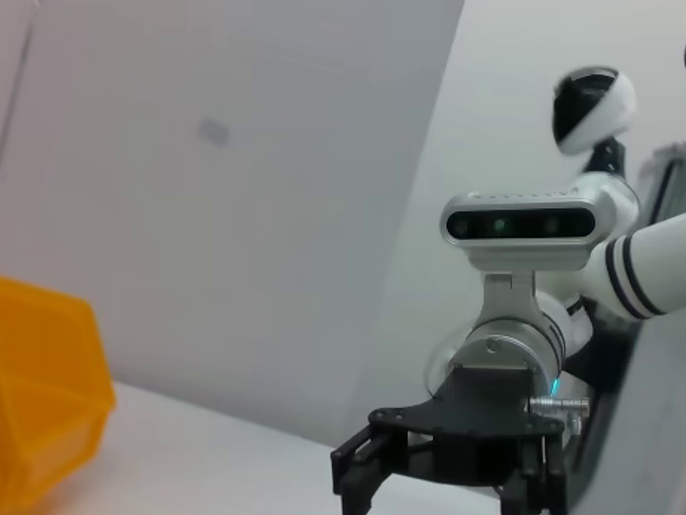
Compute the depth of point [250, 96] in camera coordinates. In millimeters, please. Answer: roughly 878 millimeters
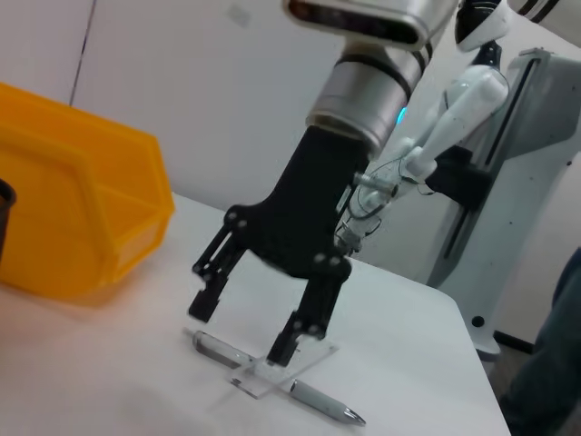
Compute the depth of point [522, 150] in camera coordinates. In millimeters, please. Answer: roughly 1892 millimeters
